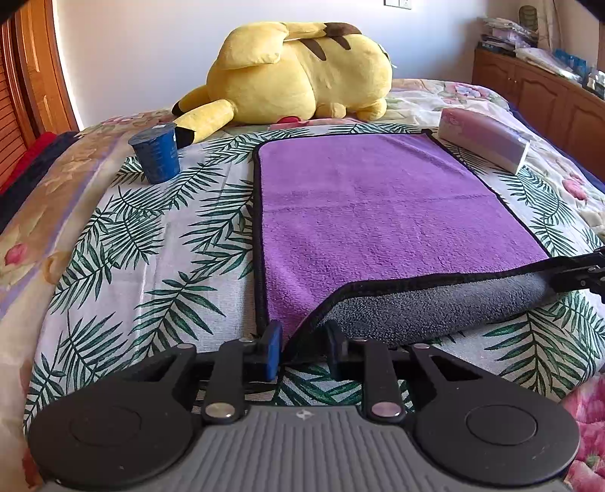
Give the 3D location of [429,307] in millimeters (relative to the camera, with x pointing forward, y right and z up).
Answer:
(155, 73, -27)

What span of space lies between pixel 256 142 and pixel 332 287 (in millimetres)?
294

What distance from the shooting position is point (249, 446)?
0.158 feet

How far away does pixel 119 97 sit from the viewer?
1122 mm

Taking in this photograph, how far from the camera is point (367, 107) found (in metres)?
0.52

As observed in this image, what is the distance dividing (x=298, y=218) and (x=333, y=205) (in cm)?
3.7

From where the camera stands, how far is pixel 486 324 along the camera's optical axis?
170 millimetres

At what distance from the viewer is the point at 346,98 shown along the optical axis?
1.608 feet

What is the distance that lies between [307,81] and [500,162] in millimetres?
372

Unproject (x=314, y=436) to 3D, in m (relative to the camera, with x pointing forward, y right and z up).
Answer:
(0.052, 0.002, -0.037)

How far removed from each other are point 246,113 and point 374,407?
1.678 feet

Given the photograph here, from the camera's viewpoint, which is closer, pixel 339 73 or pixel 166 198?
pixel 166 198

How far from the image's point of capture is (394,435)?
1.99 inches

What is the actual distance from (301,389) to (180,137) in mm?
415

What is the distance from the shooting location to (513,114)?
2.146 feet

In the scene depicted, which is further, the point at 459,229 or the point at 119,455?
the point at 459,229

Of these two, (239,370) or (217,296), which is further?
(217,296)

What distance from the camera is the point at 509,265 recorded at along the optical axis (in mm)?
203

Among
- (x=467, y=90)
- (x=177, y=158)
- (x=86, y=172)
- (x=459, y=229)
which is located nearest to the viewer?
(x=459, y=229)

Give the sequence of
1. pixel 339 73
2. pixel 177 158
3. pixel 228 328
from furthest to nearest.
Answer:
pixel 339 73 > pixel 177 158 > pixel 228 328

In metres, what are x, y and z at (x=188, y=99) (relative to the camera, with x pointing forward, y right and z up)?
(0.548, -0.278, 0.387)

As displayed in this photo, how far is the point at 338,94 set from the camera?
0.48m

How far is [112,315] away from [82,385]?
0.06 m
